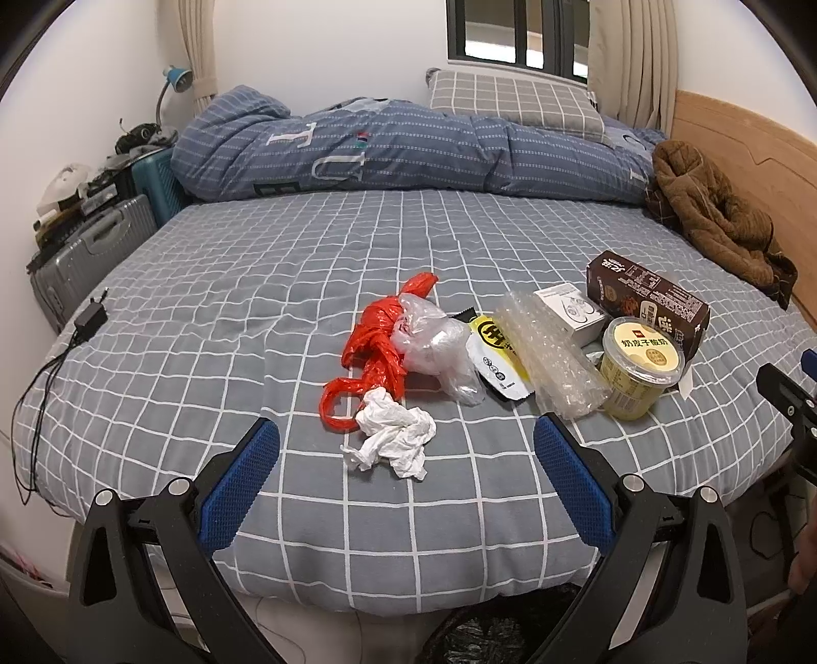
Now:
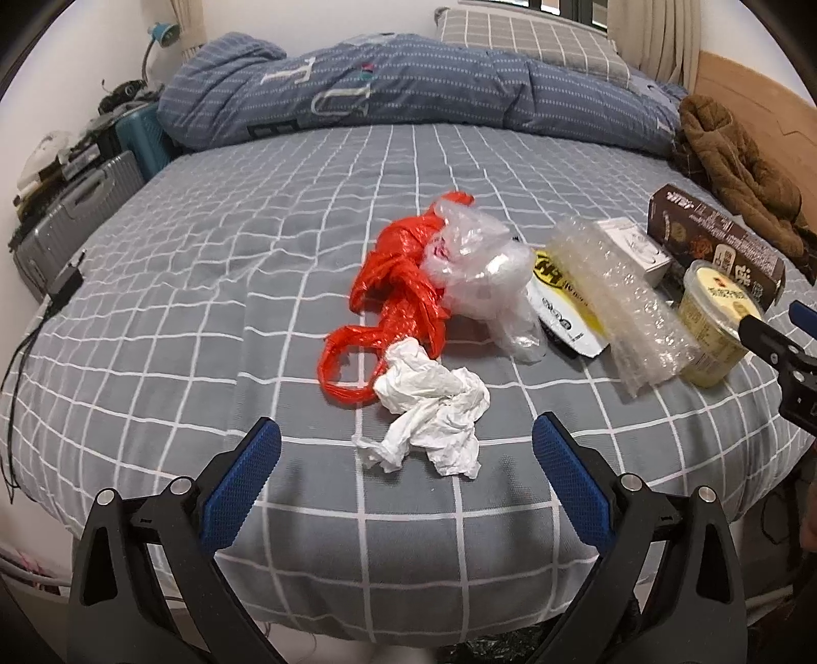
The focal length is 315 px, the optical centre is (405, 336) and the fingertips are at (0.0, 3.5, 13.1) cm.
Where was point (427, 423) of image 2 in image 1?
[390, 441]
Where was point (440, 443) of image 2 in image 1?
[398, 455]
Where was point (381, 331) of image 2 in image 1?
[363, 382]
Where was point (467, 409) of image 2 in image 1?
[418, 435]
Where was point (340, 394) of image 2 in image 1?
[334, 423]
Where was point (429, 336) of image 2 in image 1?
[393, 386]
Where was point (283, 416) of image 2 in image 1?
[294, 437]
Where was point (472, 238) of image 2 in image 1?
[420, 322]
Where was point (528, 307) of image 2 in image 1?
[468, 365]
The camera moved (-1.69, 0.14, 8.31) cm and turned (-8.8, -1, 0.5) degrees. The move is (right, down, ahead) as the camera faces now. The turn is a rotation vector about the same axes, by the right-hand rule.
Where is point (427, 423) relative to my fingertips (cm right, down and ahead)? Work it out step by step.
In image 1: (390, 441)
Lens distortion: too large to triangulate
Depth ≈ 14.2 cm
Right of the camera = (x − centre x) × depth ÷ focal length = (427 − 405) × 14.2 ÷ 315 = 1.0 cm
Down from the camera = (y − centre y) × depth ÷ focal length = (423 − 336) × 14.2 ÷ 315 = 3.9 cm
Offset = (right, down, depth) − fingertips = (1.0, 3.9, 14.2) − (0.0, 3.5, 13.1) = (1.0, 0.4, 1.1) cm
Between the fingers? maybe
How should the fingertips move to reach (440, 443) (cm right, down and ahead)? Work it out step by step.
In image 1: (398, 455)
Lens distortion: too large to triangulate
Depth ≈ 13.9 cm
Right of the camera ≈ 1.6 cm
Down from the camera ≈ 5.0 cm
Offset = (right, down, depth) − fingertips = (1.6, 5.0, 13.9) − (0.0, 3.5, 13.1) = (1.6, 1.5, 0.8) cm
Between the fingers? maybe
